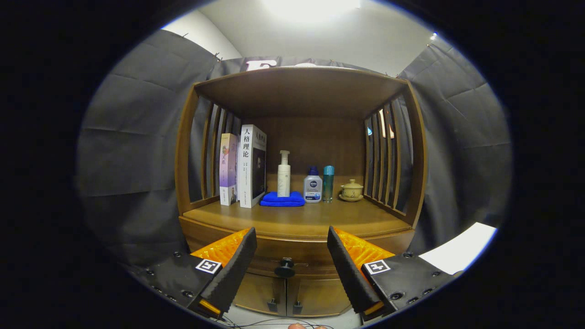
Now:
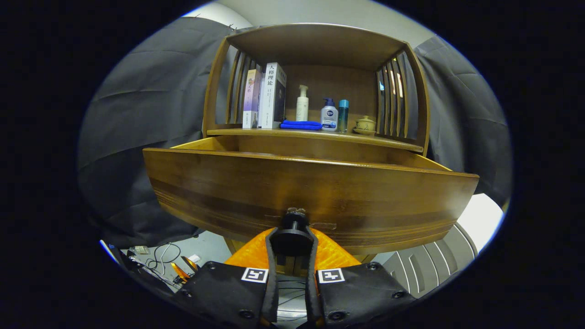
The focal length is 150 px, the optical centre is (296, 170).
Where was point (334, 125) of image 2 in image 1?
[318, 196]
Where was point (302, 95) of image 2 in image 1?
[283, 162]
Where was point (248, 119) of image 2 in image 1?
[225, 196]
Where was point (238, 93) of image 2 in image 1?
[214, 159]
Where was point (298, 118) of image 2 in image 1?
[279, 190]
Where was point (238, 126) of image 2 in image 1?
[216, 200]
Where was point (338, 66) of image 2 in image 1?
[323, 119]
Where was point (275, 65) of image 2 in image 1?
[251, 128]
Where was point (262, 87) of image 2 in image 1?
[238, 157]
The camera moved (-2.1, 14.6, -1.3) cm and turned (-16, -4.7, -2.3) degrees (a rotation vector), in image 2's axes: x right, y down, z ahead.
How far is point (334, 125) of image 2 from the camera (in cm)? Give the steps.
Match in image 1: (318, 196)
Lens distortion: too large to triangulate
Depth ≈ 49.1 cm
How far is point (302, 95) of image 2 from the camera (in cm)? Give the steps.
Match in image 1: (283, 162)
Lens distortion: too large to triangulate
Depth ≈ 48.3 cm
